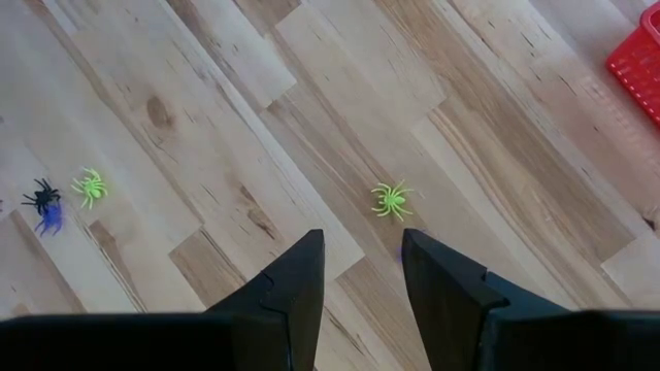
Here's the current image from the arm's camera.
1. If you start at the red basket at (633,61) and move toward the small yellow-green plastic spider at (90,187) in the picture, do you go down or up?
down
2. Which side of the gripper jaws is the red basket at (633,61) on in the image, right or left?
right
3. For the small yellow-green plastic spider at (90,187) to end up at the red basket at (633,61), does it shift right or left?
right
4. If the robot picked up the red basket at (633,61), which horizontal direction would it need to carry it to reach the small black spider at (46,195)?
left
